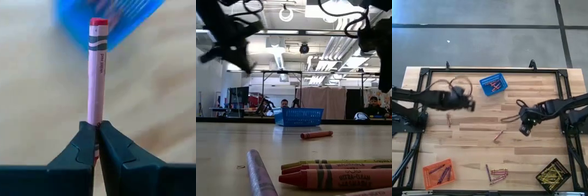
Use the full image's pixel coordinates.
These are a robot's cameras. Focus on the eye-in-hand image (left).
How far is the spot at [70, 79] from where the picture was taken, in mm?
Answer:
258mm
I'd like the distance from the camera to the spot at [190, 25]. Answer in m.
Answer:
0.392m
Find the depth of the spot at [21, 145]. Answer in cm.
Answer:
21.1cm
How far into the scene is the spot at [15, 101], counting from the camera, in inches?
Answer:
8.7in
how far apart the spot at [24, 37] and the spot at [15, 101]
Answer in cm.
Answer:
9.5cm
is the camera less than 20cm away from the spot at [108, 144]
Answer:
Yes
